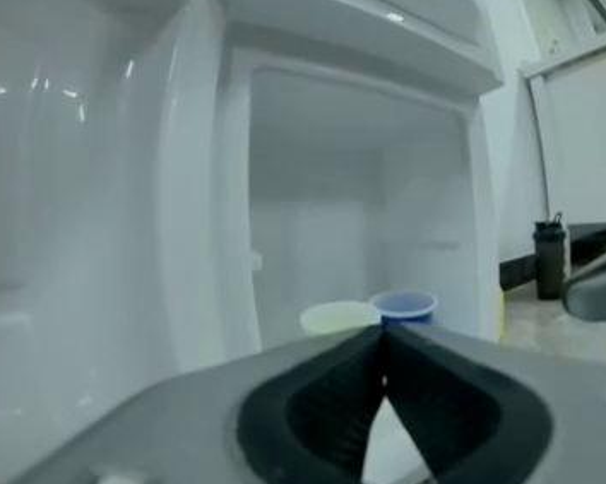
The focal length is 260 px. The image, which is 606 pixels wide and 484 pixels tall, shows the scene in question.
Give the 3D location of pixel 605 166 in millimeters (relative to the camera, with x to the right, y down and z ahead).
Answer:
(931, -202, 434)

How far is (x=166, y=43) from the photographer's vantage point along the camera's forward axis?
0.367 feet

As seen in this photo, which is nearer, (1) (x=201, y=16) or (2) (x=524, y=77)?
(1) (x=201, y=16)

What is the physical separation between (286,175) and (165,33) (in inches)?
9.29

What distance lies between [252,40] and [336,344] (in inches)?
8.00

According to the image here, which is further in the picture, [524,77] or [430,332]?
[524,77]

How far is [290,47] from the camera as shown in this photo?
0.561 ft

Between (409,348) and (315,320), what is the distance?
17.9 centimetres

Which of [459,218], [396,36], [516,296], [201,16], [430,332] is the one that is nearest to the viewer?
[430,332]

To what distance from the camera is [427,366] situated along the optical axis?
0.244 feet

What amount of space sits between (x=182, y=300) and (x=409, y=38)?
0.246 metres

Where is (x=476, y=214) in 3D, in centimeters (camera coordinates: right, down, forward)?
(18.9, -2.6, 24.1)

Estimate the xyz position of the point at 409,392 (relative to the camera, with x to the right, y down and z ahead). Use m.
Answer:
(0.036, 0.057, 0.085)

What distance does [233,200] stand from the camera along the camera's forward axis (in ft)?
0.551

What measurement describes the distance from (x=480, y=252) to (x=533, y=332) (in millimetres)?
329

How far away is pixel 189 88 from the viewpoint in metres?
0.126

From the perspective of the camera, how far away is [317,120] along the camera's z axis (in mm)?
267

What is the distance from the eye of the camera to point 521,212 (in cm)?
60.8

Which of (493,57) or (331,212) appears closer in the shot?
(493,57)

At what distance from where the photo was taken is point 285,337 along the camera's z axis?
338mm

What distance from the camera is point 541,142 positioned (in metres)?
0.626

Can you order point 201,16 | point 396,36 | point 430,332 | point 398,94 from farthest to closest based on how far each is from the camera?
point 398,94 > point 396,36 > point 201,16 > point 430,332
